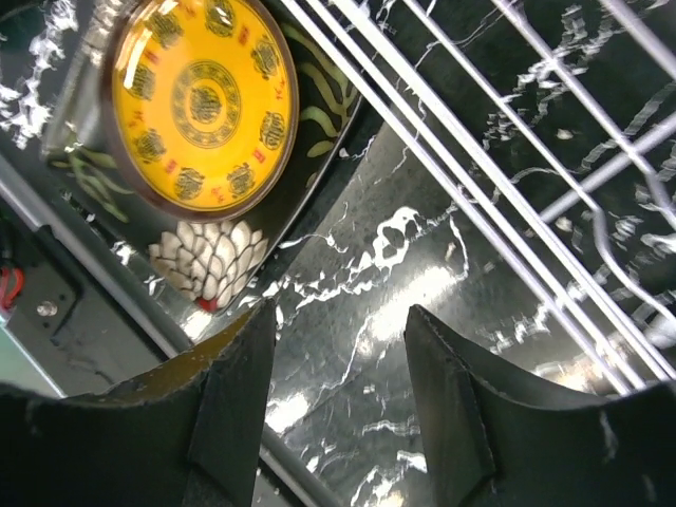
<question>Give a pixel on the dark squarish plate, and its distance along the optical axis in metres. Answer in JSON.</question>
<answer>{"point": [211, 260], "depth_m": 0.292}</answer>
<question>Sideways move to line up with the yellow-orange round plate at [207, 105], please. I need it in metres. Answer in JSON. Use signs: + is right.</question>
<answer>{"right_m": -0.086}</answer>
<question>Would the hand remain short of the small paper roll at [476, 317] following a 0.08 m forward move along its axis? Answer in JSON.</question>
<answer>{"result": null}</answer>
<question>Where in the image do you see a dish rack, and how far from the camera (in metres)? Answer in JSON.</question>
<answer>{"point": [506, 157], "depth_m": 0.233}</answer>
